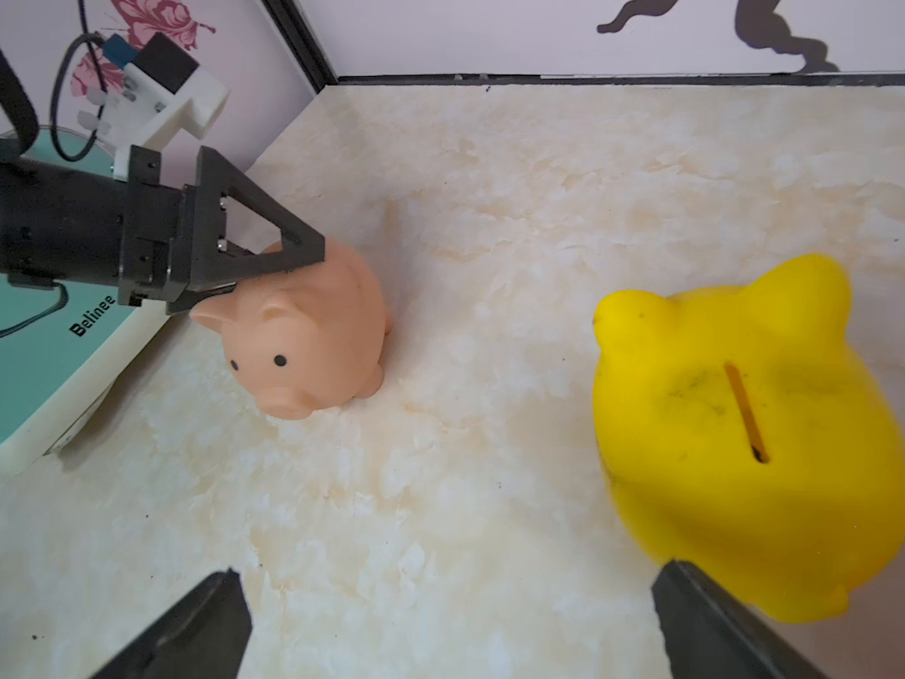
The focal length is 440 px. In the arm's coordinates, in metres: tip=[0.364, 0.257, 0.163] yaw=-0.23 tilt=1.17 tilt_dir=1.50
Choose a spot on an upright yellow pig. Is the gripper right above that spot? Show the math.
Upright yellow pig: at (748, 434)
Going straight down, the gripper lands at: (567, 663)
Offset right in the picture ≈ 0.080 m
Offset up in the picture ≈ 0.045 m
Picture right, in the arm's axes = (cos(yaw), sin(yaw)) = (cos(-0.23), sin(-0.23)) = (0.974, -0.228)
Picture up, in the arm's axes = (-sin(yaw), cos(yaw)) = (0.228, 0.974)
Move = offset right × picture right + offset up × picture up = 0.080 × (0.974, -0.228) + 0.045 × (0.228, 0.974) = (0.088, 0.026) m
New position = tip + move = (0.364, 0.257) + (0.088, 0.026) = (0.452, 0.283) m
Length of the move = √(0.088² + 0.026²) = 0.092 m
Lined up (within 0.02 m)? 0.092 ≥ 0.02, so no
